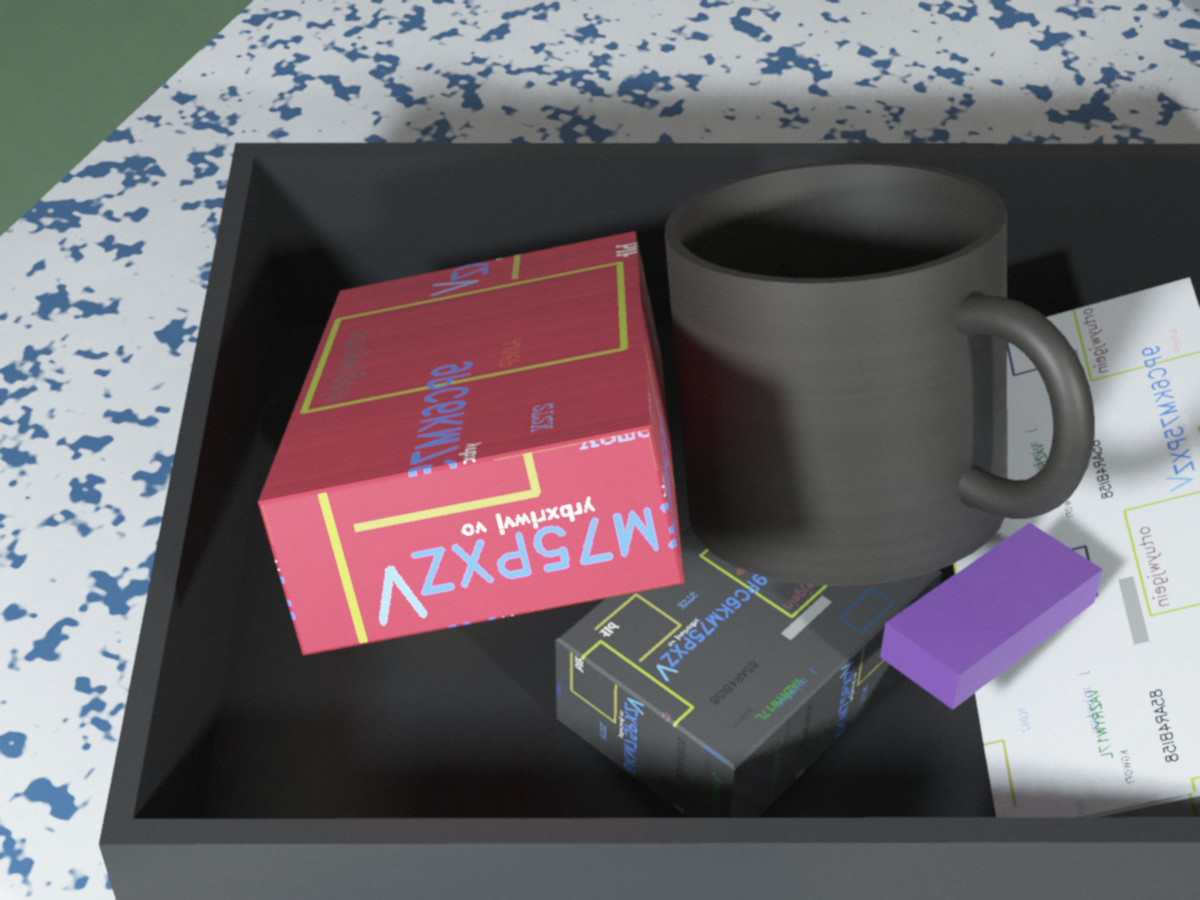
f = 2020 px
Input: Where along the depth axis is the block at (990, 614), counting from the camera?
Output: About 52.0 cm from the camera.
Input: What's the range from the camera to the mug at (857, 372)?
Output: Around 49.8 cm.
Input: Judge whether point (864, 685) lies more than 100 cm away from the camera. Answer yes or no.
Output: No.
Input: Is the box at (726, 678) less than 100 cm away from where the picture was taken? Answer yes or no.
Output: Yes.
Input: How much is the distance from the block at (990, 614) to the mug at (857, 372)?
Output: Just about 7.5 cm.
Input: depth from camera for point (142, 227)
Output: Estimated at 72.7 cm.
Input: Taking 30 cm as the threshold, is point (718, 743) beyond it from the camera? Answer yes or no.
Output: Yes.
